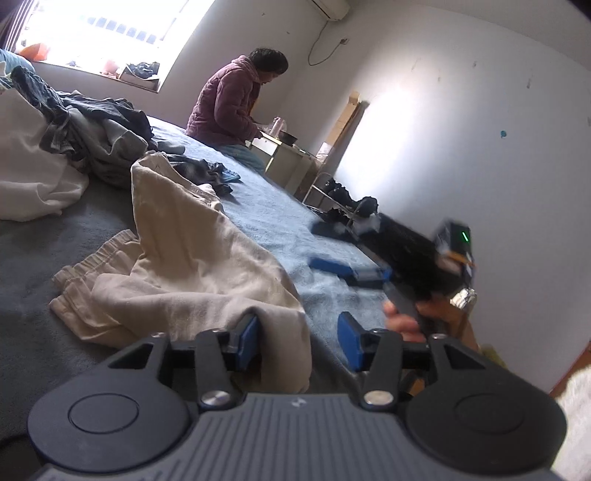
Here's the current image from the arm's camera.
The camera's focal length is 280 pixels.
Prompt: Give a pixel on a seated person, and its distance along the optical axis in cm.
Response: (x=236, y=99), 128 centimetres

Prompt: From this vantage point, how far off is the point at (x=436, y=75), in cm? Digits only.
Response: 163

